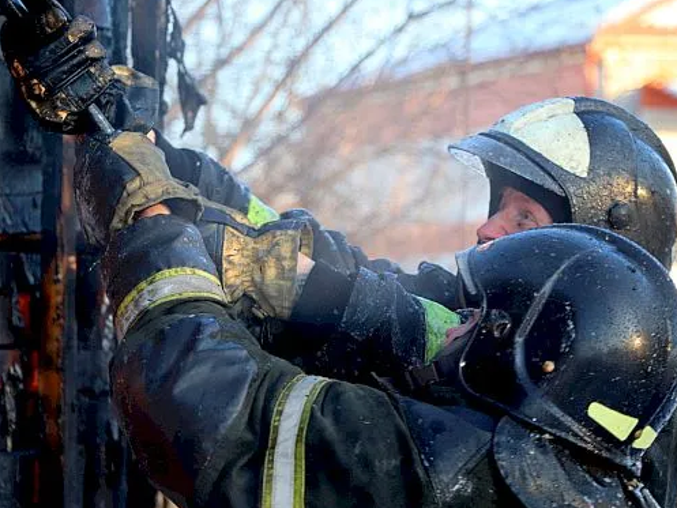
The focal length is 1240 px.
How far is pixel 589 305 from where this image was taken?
2538 mm

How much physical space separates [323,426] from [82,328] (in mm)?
976

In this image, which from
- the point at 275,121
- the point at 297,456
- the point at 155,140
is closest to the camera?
the point at 297,456

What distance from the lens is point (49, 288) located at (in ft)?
9.94

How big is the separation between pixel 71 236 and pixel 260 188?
686 cm

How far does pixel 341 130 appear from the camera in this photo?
36.2 ft

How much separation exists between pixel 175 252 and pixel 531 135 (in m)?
1.33

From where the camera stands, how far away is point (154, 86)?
10.3ft

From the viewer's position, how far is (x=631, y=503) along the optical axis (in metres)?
2.54

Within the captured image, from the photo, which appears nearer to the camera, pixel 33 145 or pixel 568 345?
pixel 568 345

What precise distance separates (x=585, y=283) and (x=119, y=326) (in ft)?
3.15

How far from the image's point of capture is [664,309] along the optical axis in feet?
8.46

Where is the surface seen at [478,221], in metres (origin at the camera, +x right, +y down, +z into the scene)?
(2.00, -0.47, 17.66)

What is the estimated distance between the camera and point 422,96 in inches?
521

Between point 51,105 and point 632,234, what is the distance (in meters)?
1.60

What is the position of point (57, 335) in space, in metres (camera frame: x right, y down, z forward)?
(-0.68, 0.20, 3.03)

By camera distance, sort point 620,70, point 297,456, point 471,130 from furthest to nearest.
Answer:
point 620,70
point 471,130
point 297,456

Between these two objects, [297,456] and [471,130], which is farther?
[471,130]

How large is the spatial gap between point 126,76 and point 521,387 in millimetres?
1224

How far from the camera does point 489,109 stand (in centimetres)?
1793

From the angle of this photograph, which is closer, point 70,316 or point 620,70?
point 70,316

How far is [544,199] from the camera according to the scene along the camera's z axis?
3.51 meters

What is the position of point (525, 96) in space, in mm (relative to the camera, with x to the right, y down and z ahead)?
(2218, -1878, 14726)
